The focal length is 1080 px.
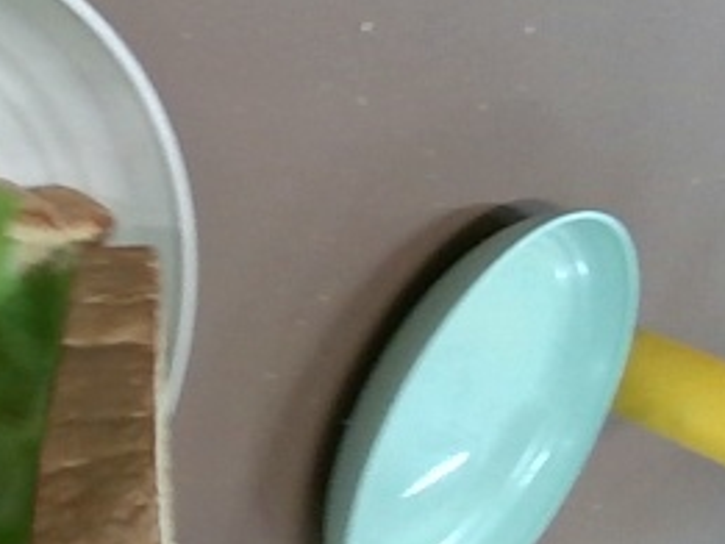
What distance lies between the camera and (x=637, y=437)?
0.711 m

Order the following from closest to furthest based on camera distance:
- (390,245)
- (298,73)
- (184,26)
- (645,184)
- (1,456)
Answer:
(1,456)
(184,26)
(298,73)
(390,245)
(645,184)

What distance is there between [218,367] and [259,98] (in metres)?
0.087

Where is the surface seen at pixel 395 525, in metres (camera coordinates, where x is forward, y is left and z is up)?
(0.461, -0.013, -0.108)

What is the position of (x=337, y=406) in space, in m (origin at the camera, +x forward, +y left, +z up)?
(0.406, 0.010, -0.051)

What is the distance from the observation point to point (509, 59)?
0.409m

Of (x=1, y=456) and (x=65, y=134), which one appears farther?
(x=65, y=134)

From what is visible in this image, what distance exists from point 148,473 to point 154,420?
0.040ft

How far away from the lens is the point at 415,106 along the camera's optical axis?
372 mm

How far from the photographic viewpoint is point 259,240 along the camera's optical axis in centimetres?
33.2

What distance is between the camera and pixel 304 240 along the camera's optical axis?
35.0cm

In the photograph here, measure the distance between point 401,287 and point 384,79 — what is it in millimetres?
89

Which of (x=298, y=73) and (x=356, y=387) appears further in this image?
(x=356, y=387)

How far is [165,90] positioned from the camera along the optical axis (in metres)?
0.277

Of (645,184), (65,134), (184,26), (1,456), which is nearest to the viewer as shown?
(1,456)

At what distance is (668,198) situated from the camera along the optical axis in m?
0.587

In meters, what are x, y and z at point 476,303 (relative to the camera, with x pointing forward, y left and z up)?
(0.442, -0.043, -0.013)

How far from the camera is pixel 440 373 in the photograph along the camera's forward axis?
44.4cm

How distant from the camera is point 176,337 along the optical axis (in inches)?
10.88

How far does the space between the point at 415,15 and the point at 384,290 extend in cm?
10.1

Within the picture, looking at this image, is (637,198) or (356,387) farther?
(637,198)

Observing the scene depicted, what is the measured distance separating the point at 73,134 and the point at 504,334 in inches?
10.68

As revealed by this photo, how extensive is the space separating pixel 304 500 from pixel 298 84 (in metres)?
0.171
